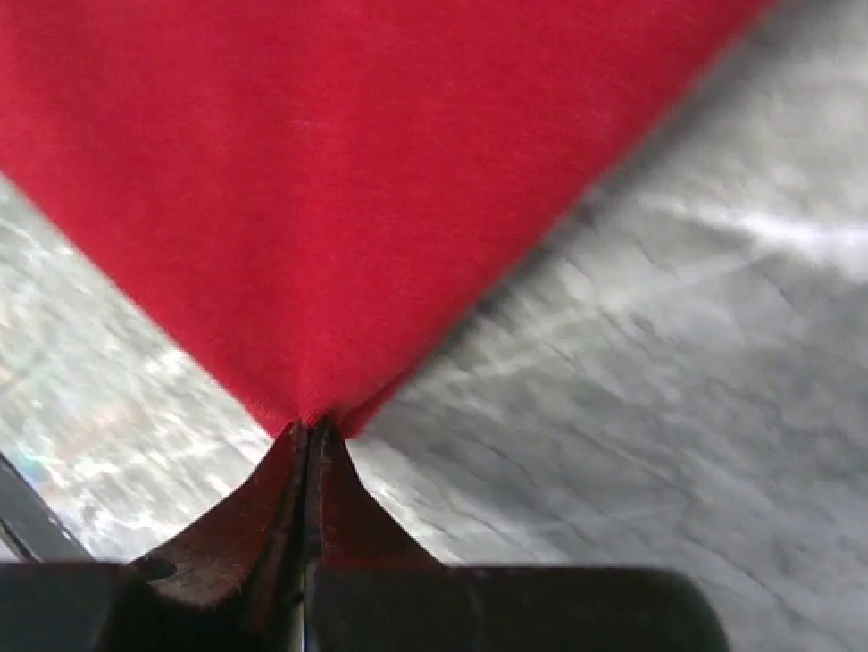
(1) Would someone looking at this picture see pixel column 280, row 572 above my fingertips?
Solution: No.
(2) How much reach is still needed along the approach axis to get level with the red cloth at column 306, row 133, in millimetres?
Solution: 23 millimetres more.
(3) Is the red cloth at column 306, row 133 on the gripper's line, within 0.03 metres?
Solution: no
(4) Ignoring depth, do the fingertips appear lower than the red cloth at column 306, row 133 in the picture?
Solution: Yes.
